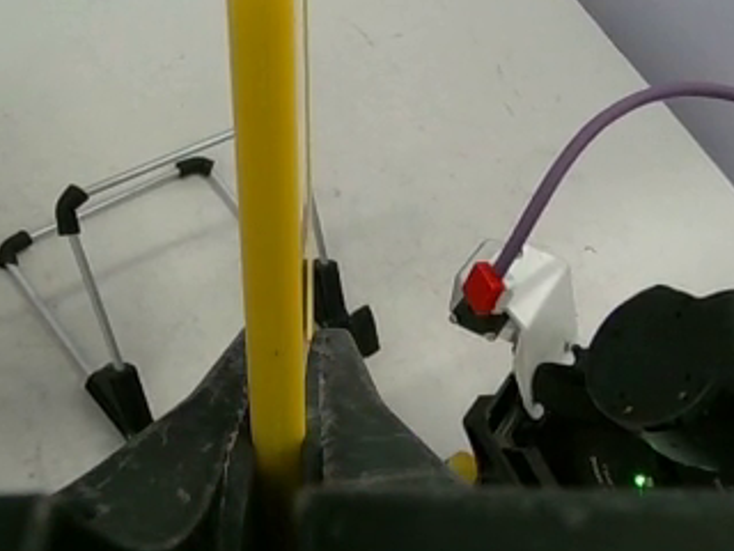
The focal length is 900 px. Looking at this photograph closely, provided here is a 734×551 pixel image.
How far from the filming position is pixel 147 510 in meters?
0.075

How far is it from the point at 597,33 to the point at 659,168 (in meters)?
0.166

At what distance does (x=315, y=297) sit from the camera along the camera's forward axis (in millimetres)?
555

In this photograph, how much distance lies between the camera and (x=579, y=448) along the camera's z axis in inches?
16.88

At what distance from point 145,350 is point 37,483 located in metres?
0.098

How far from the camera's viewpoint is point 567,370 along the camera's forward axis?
428 millimetres

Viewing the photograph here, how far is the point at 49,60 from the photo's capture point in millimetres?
596

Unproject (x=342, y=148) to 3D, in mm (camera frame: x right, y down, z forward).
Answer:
(-18, -94, 665)

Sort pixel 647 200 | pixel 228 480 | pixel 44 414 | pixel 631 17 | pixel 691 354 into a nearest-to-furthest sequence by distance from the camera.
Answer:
1. pixel 228 480
2. pixel 691 354
3. pixel 44 414
4. pixel 647 200
5. pixel 631 17

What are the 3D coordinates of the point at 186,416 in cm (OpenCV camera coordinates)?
(-2.0, 1.6, 10.2)

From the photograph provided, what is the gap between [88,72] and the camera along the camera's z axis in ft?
1.981

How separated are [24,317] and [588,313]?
0.400 metres

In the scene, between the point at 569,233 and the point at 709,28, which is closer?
the point at 569,233

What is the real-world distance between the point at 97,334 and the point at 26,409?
0.060 metres

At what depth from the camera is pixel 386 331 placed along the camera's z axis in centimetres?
59.7

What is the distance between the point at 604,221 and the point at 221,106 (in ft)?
1.063

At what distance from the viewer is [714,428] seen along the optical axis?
1.142ft

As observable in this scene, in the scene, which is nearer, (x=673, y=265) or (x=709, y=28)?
(x=673, y=265)

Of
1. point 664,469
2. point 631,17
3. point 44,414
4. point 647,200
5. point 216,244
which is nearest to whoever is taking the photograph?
point 664,469

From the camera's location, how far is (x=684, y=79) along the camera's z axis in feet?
2.938

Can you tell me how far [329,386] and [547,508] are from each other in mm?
79

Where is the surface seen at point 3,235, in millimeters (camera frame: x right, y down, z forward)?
(-213, -24, 517)

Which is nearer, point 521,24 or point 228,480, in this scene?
point 228,480
